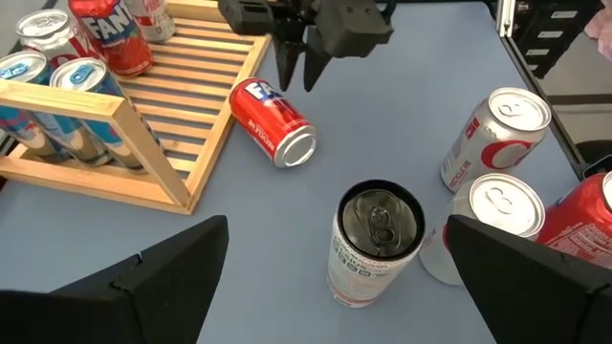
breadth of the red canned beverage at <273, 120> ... 0.060 m
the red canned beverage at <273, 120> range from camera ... 0.350 m
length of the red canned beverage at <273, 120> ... 0.124 m
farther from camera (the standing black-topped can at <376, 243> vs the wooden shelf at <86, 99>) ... the wooden shelf
